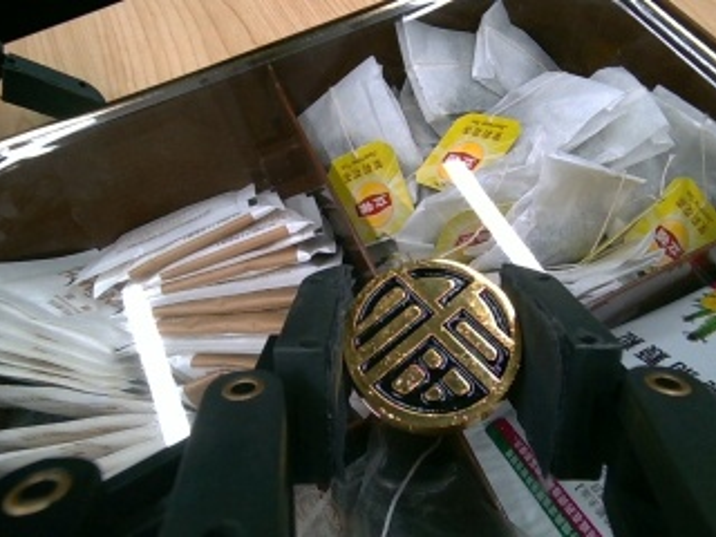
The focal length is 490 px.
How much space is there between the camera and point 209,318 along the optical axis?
142 mm

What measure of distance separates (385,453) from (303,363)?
0.051 meters

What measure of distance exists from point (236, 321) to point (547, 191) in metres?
0.097

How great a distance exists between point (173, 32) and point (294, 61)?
148 mm

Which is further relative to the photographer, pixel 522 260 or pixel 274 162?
pixel 274 162

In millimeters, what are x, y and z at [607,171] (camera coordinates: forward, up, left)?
(138, 29, -73)

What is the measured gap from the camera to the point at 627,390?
66 millimetres

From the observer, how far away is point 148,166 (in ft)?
0.588

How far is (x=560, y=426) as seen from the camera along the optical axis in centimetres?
7.1

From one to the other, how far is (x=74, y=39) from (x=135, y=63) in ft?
0.166

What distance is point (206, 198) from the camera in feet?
0.643

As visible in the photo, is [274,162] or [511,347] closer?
[511,347]

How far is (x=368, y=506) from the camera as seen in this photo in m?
0.104

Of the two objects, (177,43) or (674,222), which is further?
(177,43)

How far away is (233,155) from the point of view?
18.9 cm

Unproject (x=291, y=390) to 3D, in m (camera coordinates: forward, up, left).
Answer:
(0.072, -0.018, 0.010)

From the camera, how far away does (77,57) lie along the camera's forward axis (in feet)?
0.921

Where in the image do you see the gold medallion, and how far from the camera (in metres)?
(430,343), 0.085 metres
